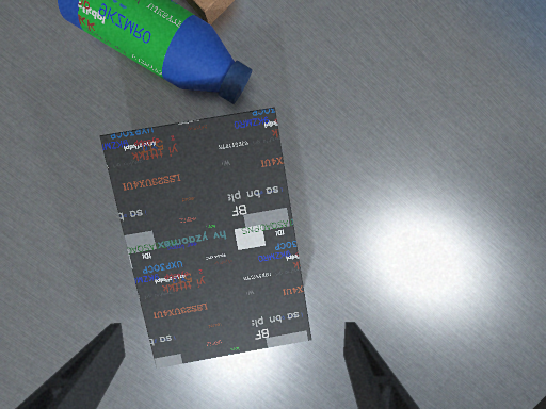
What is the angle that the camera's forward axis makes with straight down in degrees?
approx. 10 deg
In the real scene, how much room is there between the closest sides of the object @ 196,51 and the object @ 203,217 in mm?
approx. 11 millimetres
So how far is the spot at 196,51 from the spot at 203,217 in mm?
approx. 116 millimetres
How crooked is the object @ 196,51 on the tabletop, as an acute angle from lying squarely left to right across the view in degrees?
approx. 31 deg
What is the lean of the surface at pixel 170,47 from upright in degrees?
approx. 76 deg
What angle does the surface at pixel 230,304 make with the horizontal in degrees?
approx. 0 deg
